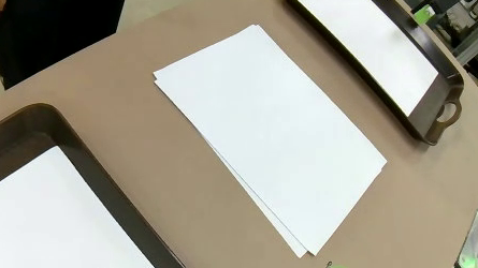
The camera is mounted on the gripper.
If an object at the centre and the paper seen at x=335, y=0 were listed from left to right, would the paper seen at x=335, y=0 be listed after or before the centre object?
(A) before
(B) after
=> (B) after
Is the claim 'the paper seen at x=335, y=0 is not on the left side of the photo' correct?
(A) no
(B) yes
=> (B) yes
